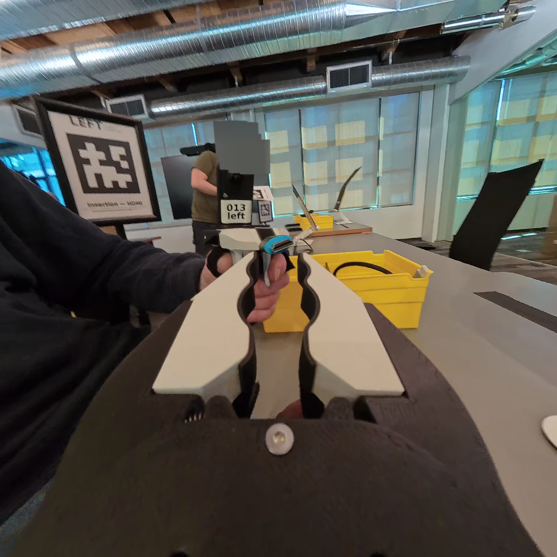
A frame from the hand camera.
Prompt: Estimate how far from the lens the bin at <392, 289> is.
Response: 37.5 centimetres

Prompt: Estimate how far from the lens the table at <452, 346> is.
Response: 34.3 centimetres

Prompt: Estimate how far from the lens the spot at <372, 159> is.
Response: 466.6 centimetres

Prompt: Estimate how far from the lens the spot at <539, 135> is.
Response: 399.5 centimetres

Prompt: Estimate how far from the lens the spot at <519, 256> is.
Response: 318.8 centimetres

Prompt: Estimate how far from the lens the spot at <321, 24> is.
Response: 255.0 centimetres

